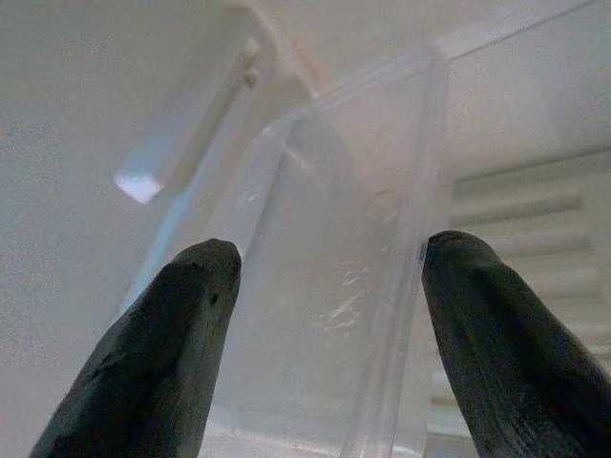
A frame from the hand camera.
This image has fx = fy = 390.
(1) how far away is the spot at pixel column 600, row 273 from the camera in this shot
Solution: 24.9 cm
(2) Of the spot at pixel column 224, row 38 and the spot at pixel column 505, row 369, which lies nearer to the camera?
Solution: the spot at pixel column 505, row 369
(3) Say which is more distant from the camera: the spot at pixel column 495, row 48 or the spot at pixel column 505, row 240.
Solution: the spot at pixel column 505, row 240
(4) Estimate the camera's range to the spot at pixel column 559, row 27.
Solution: 21.8 cm
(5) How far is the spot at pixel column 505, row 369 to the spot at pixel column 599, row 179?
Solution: 29.5 cm
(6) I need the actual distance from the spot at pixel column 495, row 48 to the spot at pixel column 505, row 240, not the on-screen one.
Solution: 14.3 cm
